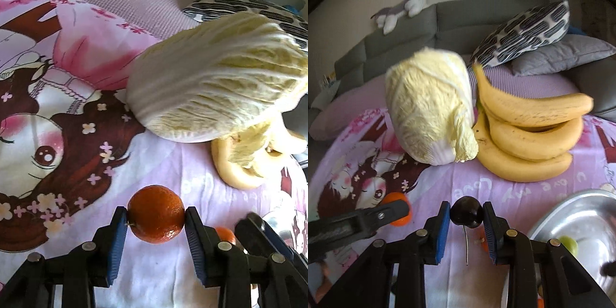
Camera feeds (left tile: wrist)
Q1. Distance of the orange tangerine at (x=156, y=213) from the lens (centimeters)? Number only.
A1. 10.7

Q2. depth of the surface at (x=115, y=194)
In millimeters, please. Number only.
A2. 163

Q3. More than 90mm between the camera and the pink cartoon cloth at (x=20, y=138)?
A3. Yes

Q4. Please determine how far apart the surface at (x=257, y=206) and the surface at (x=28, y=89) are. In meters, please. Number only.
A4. 0.364

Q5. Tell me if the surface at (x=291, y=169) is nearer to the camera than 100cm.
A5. Yes

